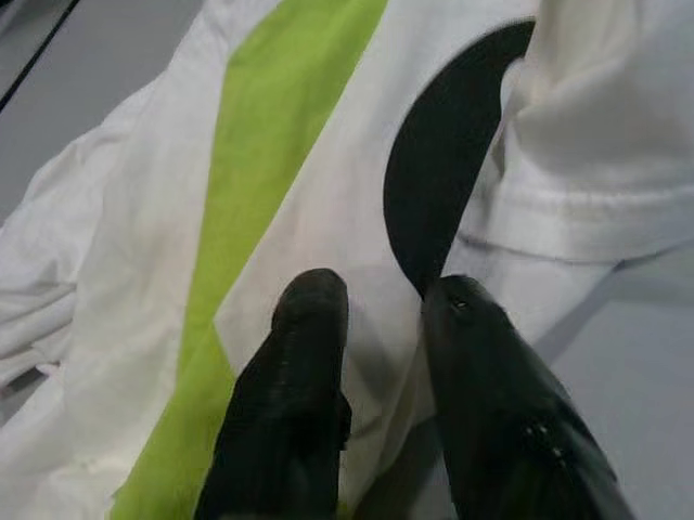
**Camera distance of the spot at (x=117, y=268), in millimeters?**
about 149 mm

**How far are the spot at (x=416, y=224) and the spot at (x=123, y=359) from each other, in millimeters?**
about 103 mm

**What's the camera depth reading for the spot at (x=618, y=441), in millimeters?**
about 97 mm

**Okay, the spot at (x=416, y=224) versus the spot at (x=41, y=493): which one's closer to the camera?**
the spot at (x=416, y=224)

**How far does the camera sit from the spot at (x=373, y=107), in millimeters?**
about 118 mm

**need distance the spot at (x=618, y=441) to the spot at (x=219, y=229)
Answer in millimeters.**
about 114 mm

**Tell me the distance from the camera to the spot at (x=219, y=229). Answer in millimeters.**
about 127 mm

**The spot at (x=41, y=493) to the spot at (x=117, y=268), how far, in millimeters?**
about 84 mm

